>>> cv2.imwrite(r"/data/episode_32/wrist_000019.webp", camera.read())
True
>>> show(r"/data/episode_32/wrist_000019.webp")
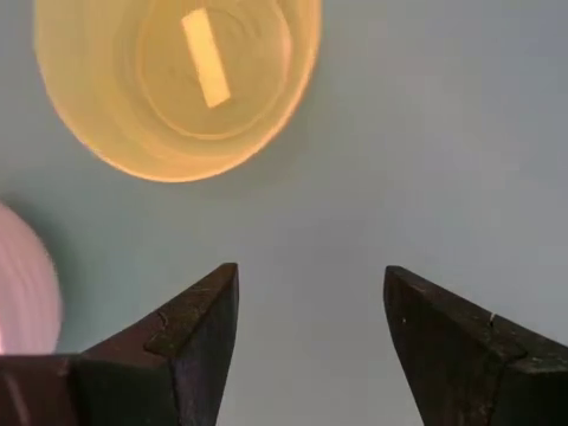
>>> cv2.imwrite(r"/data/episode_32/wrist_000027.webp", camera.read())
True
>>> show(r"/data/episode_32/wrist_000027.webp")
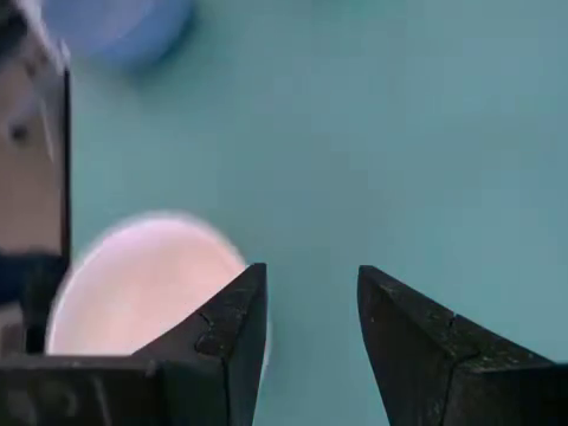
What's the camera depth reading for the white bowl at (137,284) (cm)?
29.6 centimetres
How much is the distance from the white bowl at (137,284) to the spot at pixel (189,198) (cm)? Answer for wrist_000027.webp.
9.0 centimetres
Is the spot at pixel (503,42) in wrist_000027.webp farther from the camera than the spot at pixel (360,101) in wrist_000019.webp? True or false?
True
